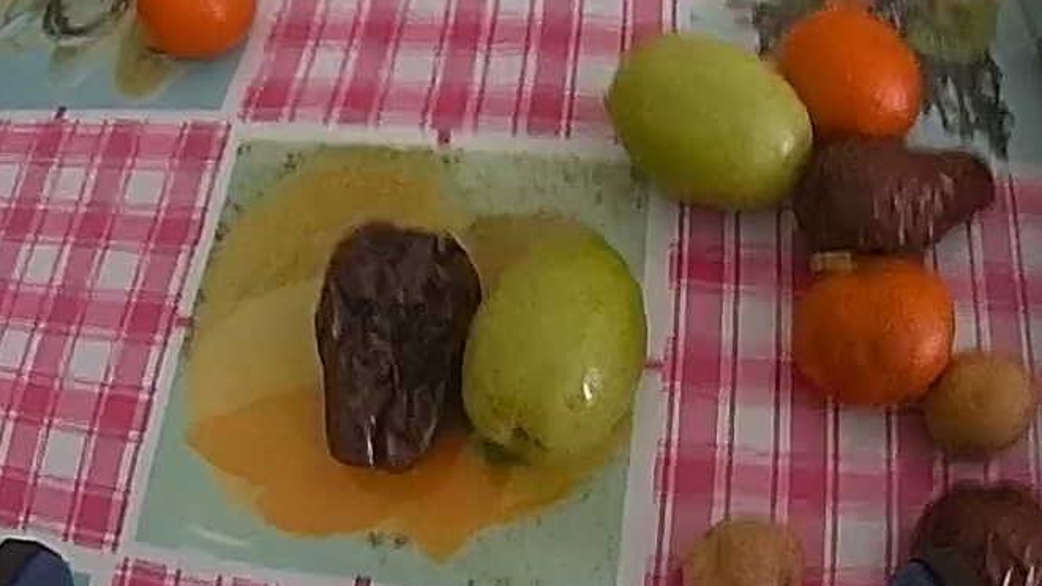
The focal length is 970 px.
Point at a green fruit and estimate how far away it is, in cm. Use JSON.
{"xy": [711, 125], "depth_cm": 21.0}
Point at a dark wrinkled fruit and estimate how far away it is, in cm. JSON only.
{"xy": [395, 310], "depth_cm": 20.0}
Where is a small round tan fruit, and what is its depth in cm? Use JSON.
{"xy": [984, 403], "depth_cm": 18.2}
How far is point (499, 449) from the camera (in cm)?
21.3
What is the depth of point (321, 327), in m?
0.207
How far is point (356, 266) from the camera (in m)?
0.204
